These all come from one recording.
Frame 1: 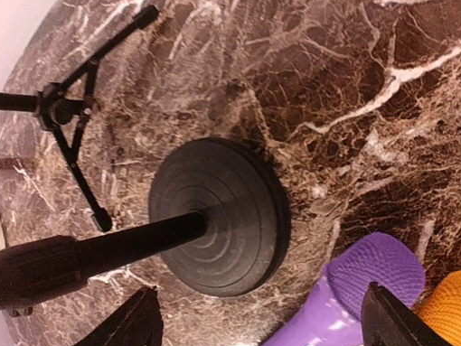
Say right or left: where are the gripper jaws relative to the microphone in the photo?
left

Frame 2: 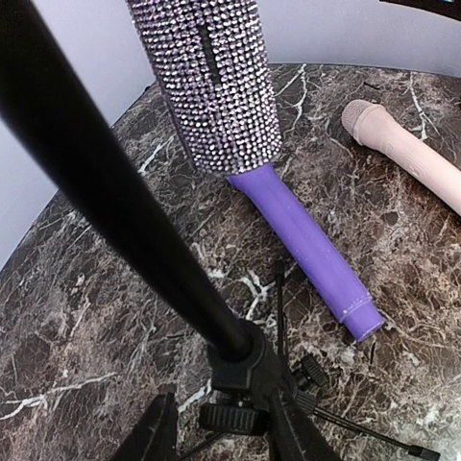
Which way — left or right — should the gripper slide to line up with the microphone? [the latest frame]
right

